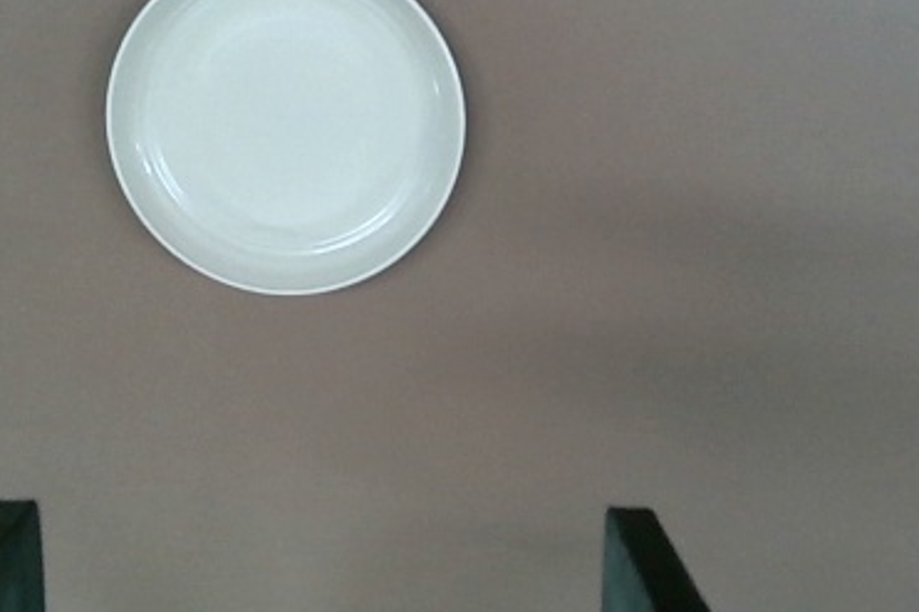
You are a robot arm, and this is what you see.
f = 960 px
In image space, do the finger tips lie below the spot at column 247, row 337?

Yes.

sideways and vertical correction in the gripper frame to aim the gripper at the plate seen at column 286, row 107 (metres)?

Move the gripper 0.048 m to the left and 0.056 m up.

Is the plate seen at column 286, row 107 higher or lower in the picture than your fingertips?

In the picture, the plate seen at column 286, row 107 appears higher than the fingertips.

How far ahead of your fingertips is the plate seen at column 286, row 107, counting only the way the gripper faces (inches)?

I'd say 15.6 in.

